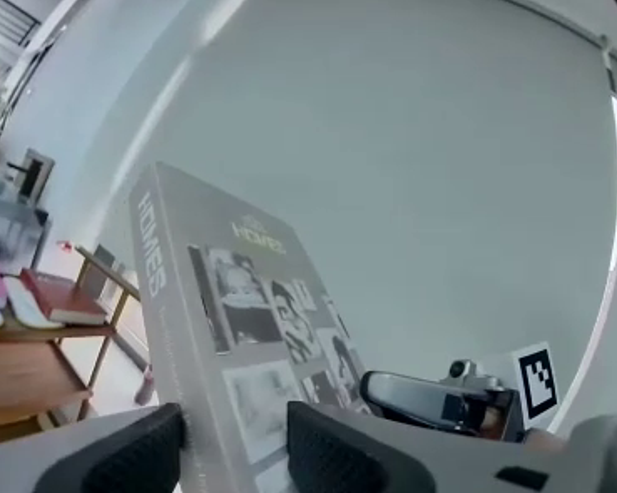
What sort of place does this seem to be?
An indoor room with pale walls
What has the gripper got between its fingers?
A grey book titled "HOMES"
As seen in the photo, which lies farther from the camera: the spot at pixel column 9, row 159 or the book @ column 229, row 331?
spot at pixel column 9, row 159
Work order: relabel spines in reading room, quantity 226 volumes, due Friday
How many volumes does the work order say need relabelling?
226 volumes
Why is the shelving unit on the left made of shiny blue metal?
It isn't blue metal; the shelving unit on the left is brown and looks wooden.
